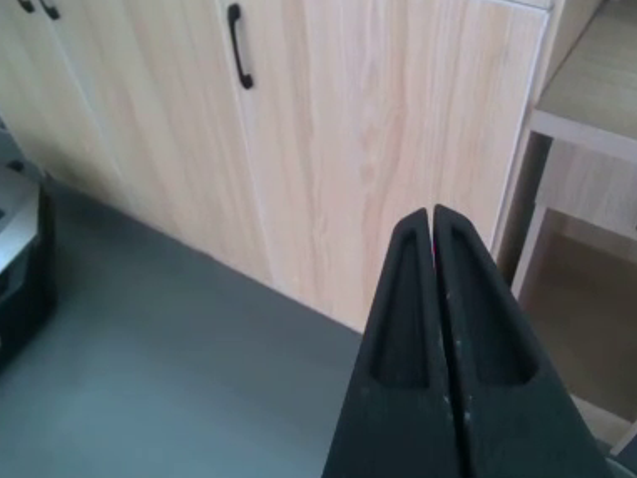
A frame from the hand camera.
How far is the grey floor near (142, 391) from where the picture was taken?
The depth is 36.7 inches.
Which one's nearer, the cupboard doors near (377, 124) or the surface at (268, 278)?
The cupboard doors near (377, 124), I think.
quick q: the surface at (328, 279) farther from cam than the surface at (211, 54)?
Yes.
Looking from the camera, how much further away is the surface at (66, 308) than the surface at (157, 432)?
Just about 6.4 inches.
